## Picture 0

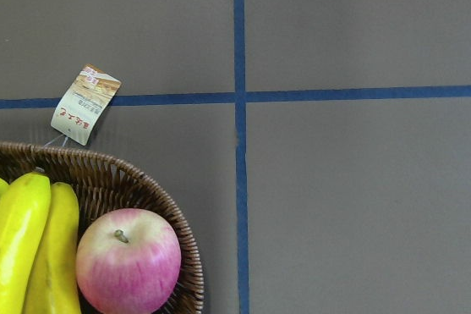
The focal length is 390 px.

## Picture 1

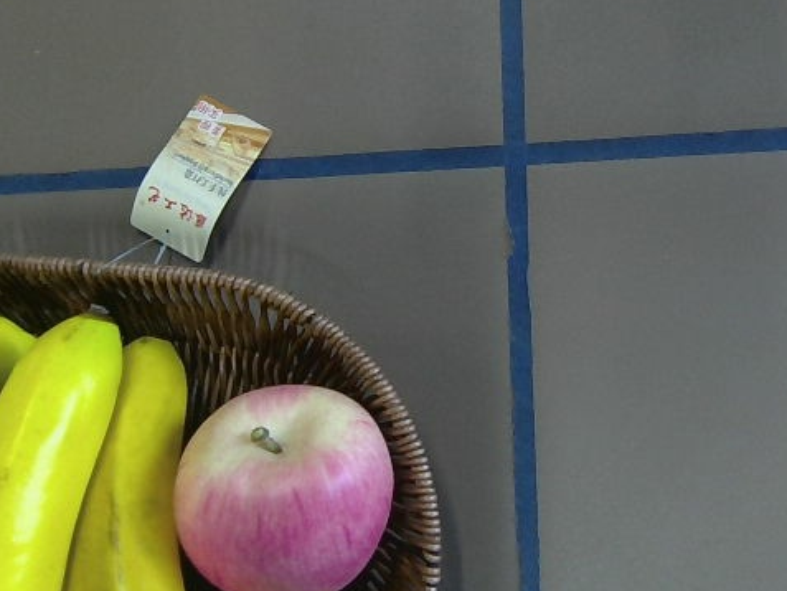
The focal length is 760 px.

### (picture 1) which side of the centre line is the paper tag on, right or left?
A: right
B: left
B

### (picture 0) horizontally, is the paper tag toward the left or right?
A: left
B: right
A

